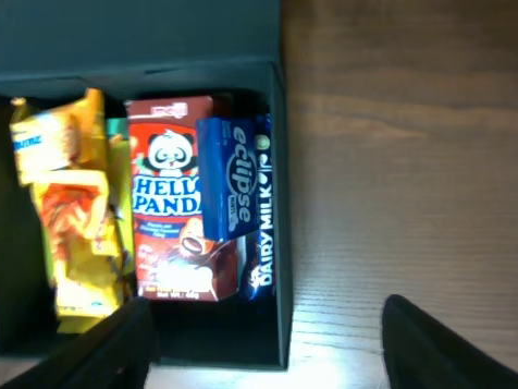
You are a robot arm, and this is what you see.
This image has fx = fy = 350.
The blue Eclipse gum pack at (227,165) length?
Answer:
0.074 meters
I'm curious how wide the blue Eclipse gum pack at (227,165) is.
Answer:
0.037 meters
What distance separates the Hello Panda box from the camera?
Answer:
0.244 meters
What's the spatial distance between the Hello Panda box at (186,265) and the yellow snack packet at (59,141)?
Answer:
0.117 meters
